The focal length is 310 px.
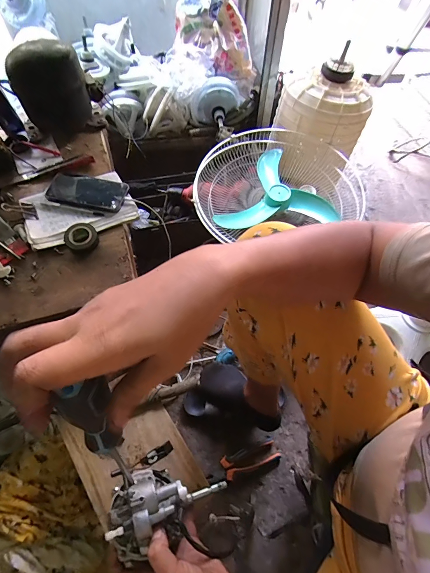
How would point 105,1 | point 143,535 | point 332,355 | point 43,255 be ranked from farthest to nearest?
point 105,1, point 43,255, point 332,355, point 143,535

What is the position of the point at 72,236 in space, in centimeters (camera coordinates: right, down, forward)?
(-27.5, -9.6, 58.9)

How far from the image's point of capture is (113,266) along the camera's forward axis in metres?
0.571

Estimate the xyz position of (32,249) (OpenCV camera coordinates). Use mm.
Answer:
(-346, -71, 580)

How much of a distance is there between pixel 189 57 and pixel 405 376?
3.041 ft

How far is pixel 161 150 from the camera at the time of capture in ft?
3.358

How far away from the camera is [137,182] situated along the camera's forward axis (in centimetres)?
100.1

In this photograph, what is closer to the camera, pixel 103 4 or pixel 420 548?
pixel 420 548

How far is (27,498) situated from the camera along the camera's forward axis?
0.594 meters

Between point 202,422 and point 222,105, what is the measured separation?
894 mm

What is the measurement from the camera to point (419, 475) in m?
0.239

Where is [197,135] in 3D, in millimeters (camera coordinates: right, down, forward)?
(-55, -482, 977)

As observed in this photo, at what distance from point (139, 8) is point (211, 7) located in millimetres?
485

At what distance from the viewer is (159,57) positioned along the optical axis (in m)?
1.095

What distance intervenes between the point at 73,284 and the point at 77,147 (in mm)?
398

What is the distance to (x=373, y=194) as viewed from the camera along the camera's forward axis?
1202 mm

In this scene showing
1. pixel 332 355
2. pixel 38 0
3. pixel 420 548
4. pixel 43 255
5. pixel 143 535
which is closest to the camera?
pixel 420 548

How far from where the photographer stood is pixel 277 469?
0.686 metres

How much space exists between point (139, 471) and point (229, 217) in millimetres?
611

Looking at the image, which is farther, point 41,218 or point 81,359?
point 41,218

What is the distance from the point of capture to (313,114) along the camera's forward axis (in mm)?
882

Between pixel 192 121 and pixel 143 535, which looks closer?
pixel 143 535

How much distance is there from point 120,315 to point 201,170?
2.561 ft
